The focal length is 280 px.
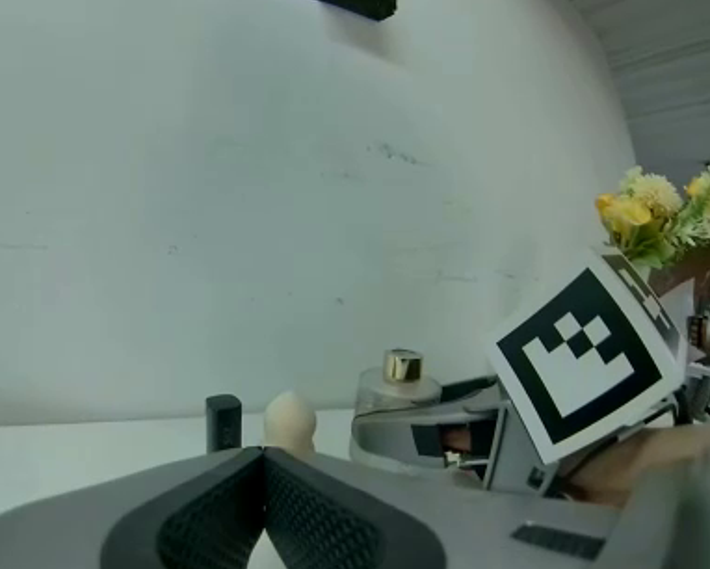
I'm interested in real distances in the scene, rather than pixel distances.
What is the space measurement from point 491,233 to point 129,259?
1.634 ft

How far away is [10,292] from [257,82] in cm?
33.9

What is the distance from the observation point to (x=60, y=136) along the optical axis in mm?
158

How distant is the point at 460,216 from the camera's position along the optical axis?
0.417 m

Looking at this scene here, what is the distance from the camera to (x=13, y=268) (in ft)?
0.455

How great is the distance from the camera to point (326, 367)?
31.7 centimetres

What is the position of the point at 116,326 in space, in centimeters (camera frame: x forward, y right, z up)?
(19.8, -22.1, -3.7)

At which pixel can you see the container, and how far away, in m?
(404,385), 0.211 m

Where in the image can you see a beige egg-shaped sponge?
(292, 426)

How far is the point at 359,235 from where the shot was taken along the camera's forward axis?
1.081 ft

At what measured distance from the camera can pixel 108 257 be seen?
0.193 m

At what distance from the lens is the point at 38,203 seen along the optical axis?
15.1cm

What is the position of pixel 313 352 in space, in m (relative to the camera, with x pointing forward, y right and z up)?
(0.307, -0.045, -0.076)

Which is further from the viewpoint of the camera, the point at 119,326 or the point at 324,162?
the point at 324,162

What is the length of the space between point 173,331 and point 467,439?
0.253 metres

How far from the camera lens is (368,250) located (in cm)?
33.7

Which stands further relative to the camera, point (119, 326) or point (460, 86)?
point (460, 86)

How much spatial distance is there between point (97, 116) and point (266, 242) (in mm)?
218
